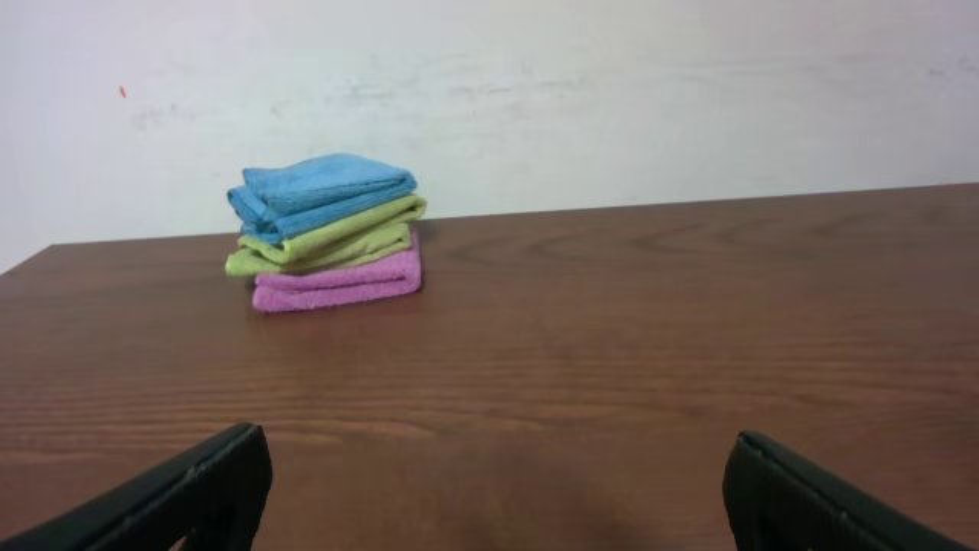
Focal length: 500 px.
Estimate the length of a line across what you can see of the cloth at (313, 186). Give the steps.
Physical size ≈ 14.2 cm
Opposite edges: (239, 215), (376, 162)
Apparent size = sqrt((376 - 239)^2 + (215 - 162)^2) = 147 px
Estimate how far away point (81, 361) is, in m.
0.42
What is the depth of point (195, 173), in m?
0.64
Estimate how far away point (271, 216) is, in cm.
42.9
